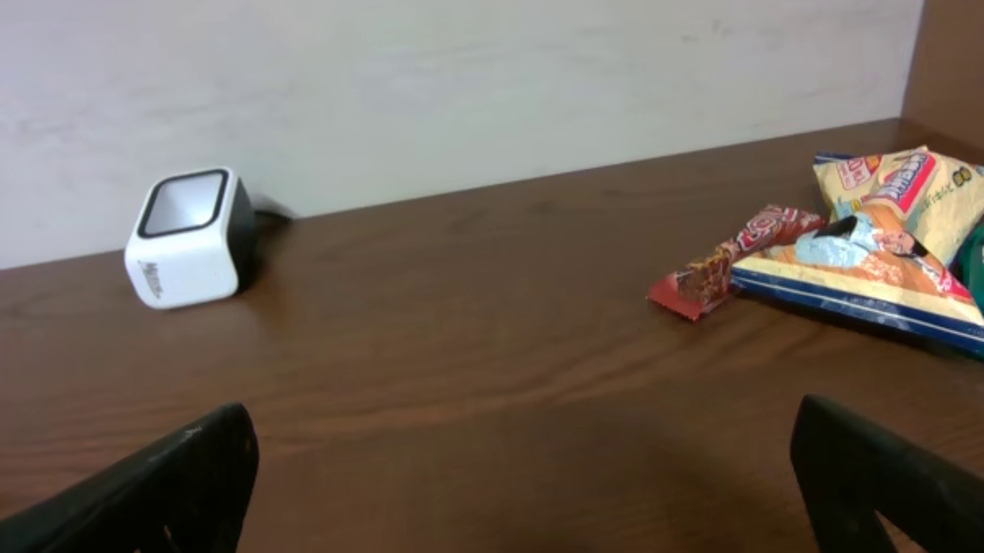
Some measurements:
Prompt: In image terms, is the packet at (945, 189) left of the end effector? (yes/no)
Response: no

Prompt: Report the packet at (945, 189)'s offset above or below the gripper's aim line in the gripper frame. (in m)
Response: It's 0.037 m down in the gripper's frame.

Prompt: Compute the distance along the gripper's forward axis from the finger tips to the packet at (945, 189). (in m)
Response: About 0.283 m, forward only.

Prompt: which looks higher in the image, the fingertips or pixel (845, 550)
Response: The fingertips are higher in the image.

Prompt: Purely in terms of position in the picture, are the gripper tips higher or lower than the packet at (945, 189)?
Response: In the picture, the gripper tips appear lower than the packet at (945, 189).

